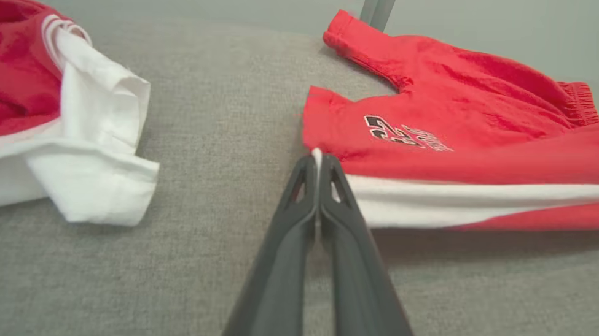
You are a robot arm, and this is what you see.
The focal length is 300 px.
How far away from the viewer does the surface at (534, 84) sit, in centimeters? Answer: It's roughly 30.4 cm from the lens.
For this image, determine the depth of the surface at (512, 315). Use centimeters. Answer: It's about 15.2 cm away.
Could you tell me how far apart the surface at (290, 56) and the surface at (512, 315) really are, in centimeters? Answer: Looks like 26.2 cm.
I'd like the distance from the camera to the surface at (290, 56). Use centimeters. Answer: 29.1 cm from the camera.
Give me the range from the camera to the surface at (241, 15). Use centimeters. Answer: Close to 59.0 cm.
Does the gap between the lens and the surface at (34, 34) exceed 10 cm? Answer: yep
